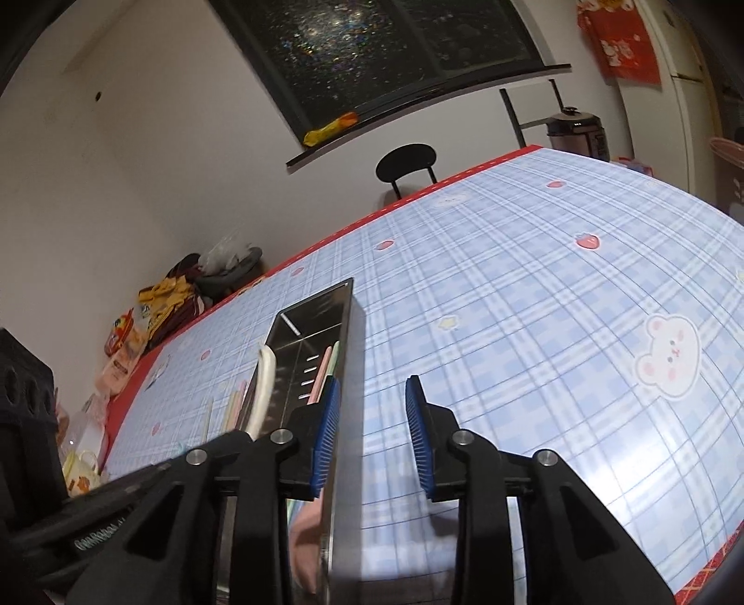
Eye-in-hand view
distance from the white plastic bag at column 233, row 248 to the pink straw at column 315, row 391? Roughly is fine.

roughly 1044 millimetres

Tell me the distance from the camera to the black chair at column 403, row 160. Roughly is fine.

roughly 970 millimetres

